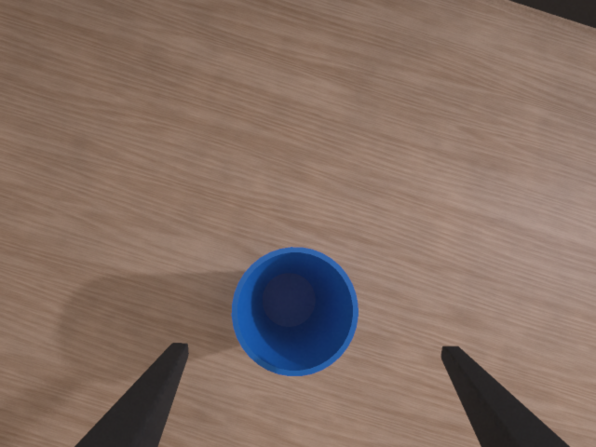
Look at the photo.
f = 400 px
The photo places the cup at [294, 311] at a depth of 31.5 centimetres.
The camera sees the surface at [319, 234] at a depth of 32.8 centimetres.
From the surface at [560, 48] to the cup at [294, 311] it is 33.4 centimetres.
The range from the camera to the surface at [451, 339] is 32.3 centimetres.
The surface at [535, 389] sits 32.1 centimetres from the camera.
